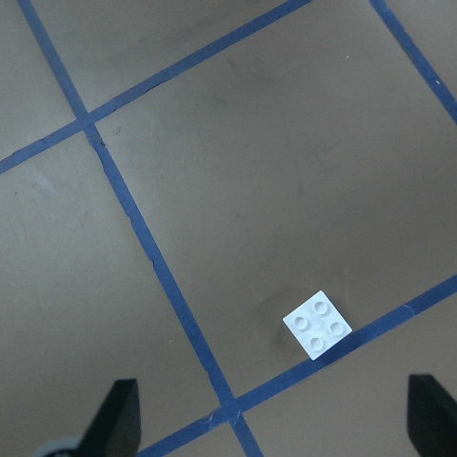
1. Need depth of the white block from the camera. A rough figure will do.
281mm
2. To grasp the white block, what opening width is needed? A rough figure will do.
31mm
